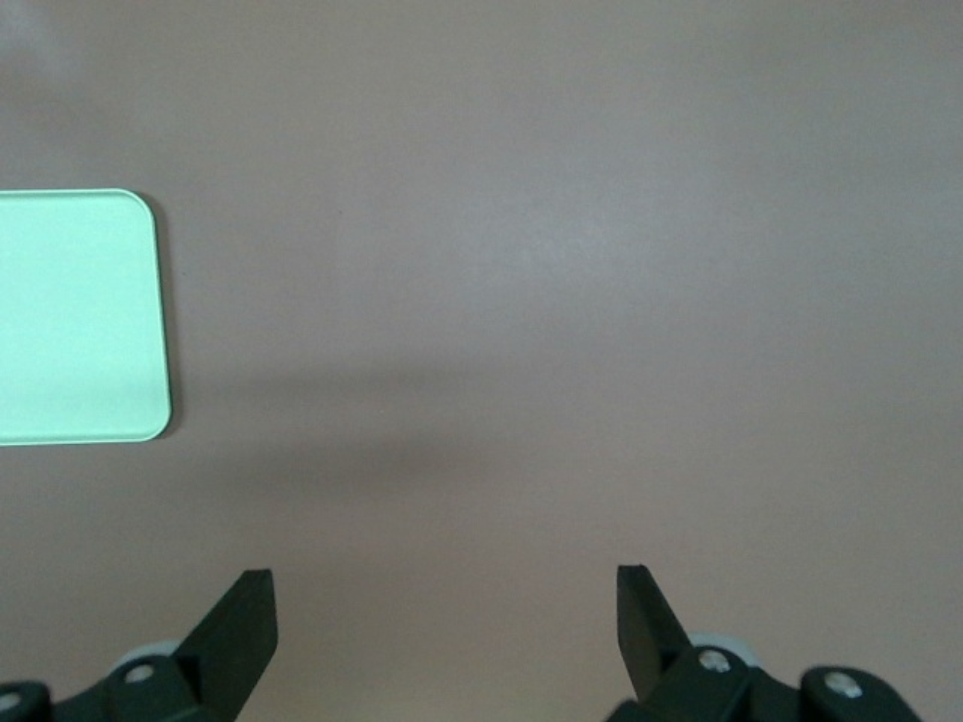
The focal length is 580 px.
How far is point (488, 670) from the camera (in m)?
0.676
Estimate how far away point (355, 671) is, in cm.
67.3
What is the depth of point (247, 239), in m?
0.610
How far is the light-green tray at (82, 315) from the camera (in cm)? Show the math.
Actual span ≈ 26.6 cm
Edges: (85, 190), (85, 441)
Apparent span = 441 - 190 = 251 px
Distance = focal length · actual span / apparent span = 580 · 26.6 / 251 = 61.5 cm
